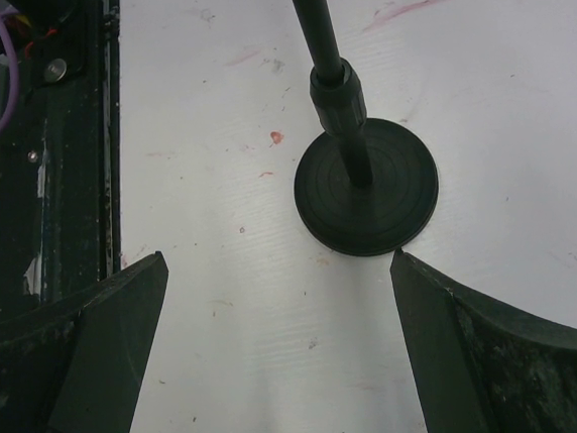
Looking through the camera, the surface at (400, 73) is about 330 mm away.
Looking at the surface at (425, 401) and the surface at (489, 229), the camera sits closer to the surface at (425, 401).
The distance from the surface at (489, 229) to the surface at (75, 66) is 441 mm.
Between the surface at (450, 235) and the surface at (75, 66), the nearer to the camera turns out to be the surface at (450, 235).
